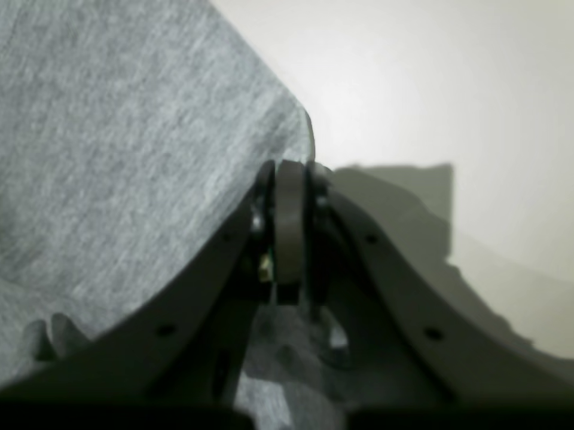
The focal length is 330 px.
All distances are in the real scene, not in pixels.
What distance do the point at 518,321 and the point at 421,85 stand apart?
9.2cm

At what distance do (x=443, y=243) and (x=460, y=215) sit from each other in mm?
12

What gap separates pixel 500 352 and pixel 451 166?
0.242 feet

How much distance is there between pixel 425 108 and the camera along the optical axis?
0.109 metres

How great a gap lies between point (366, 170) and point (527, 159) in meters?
0.052

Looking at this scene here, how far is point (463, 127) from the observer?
0.352 feet

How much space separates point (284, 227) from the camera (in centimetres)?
8.8

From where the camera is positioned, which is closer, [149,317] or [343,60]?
[149,317]

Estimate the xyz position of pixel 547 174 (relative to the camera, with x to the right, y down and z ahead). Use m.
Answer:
(0.086, -0.014, 0.105)

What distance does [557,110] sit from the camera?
101 millimetres

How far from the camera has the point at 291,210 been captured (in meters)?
0.089

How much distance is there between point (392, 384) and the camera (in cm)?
6.3

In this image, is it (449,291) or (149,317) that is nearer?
(149,317)

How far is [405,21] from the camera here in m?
0.105

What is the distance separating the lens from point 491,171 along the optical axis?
0.355 ft

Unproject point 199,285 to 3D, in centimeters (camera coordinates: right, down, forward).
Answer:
(-1.8, 1.5, 6.9)

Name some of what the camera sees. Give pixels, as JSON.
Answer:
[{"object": "sleeve hem", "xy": [123, 149]}]
